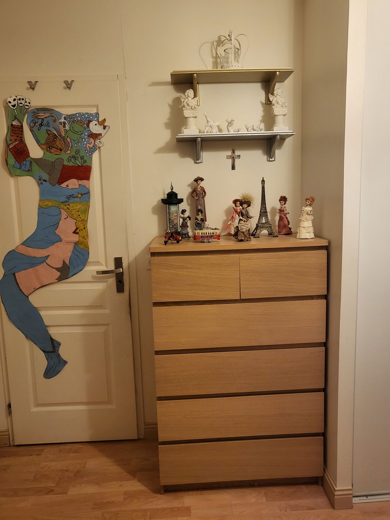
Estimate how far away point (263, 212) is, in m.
1.971
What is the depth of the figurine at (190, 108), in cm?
201.9
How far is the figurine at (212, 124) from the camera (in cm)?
205.8
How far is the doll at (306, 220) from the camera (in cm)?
190.7
